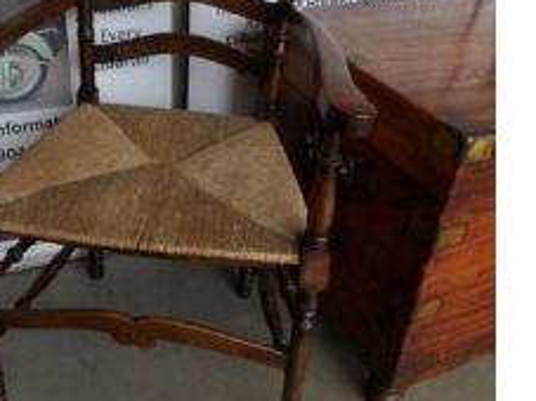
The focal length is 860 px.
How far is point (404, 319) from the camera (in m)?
1.529
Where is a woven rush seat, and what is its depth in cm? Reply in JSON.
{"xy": [157, 187], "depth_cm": 142.0}
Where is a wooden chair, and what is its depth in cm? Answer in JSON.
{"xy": [159, 159], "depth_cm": 150.1}
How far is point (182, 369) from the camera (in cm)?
173.0
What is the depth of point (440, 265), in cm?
146.1
